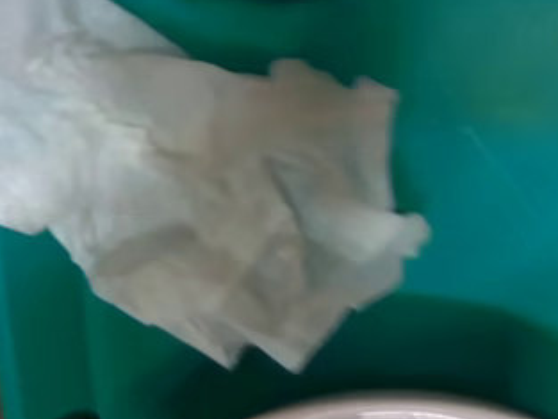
<question>Which is at a greater distance from the camera, point (320, 116) or point (380, 84)?</question>
<answer>point (380, 84)</answer>
<question>Compute the depth of point (113, 387) in camera coordinates.</question>
<answer>6.5 inches</answer>
<question>What's the depth of point (63, 300) in this frame?</question>
<answer>6.3 inches</answer>
<question>I need to know which of point (533, 386) and point (40, 95) is farther from the camera.</question>
<answer>point (533, 386)</answer>
